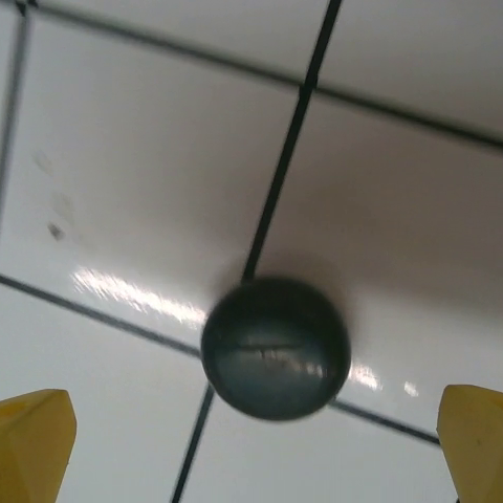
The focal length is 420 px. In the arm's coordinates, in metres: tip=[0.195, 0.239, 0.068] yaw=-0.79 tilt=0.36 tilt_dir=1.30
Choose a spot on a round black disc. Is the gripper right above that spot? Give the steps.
Round black disc: pixel (276, 348)
Where the gripper would land: (276, 347)
Gap right in the image ≈ 0.000 m
Gap up in the image ≈ 0.000 m
Image right, in the arm's axes = (cos(yaw), sin(yaw)) = (cos(-0.79), sin(-0.79)) = (0.704, -0.710)
Image up, in the arm's axes = (-sin(yaw), cos(yaw)) = (0.710, 0.704)
Move = gap right × image right + gap up × image up = 0.000 × (0.704, -0.710) + 0.000 × (0.710, 0.704) = (0.000, 0.000) m
New position = tip + move = (0.195, 0.239) + (0.000, 0.000) = (0.195, 0.239) m
Distance to move = √(0.000² + 0.000²) = 0.000 m
Lined up (within 0.02 m)? 0.000 < 0.02, so yes
